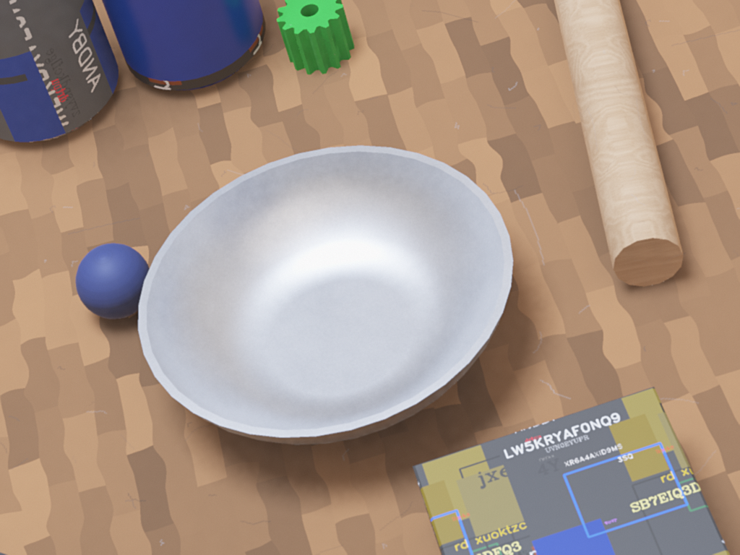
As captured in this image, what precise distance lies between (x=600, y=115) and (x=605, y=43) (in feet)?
0.122

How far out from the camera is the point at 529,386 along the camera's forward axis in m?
0.779

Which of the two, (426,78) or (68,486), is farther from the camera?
(426,78)

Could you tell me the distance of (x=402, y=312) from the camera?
80.8 centimetres

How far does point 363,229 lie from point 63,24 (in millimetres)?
149

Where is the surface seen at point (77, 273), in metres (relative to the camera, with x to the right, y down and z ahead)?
(-0.108, -0.001, 0.829)

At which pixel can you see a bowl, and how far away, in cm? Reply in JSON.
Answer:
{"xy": [326, 294], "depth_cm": 82.2}

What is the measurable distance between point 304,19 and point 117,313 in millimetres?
152

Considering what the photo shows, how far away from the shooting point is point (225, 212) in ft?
2.715

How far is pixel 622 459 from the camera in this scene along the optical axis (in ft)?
2.334

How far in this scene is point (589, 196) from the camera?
833 millimetres

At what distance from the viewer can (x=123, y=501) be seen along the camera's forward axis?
782mm

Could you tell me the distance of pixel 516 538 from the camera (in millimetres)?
700

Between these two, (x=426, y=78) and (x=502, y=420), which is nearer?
(x=502, y=420)

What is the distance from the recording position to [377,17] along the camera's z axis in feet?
3.029

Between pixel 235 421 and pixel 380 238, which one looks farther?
pixel 380 238

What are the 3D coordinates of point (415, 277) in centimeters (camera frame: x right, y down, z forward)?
(1.7, 0.0, 81.8)

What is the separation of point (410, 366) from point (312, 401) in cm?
3.7

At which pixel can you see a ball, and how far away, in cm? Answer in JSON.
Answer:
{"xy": [111, 280], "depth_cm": 82.0}
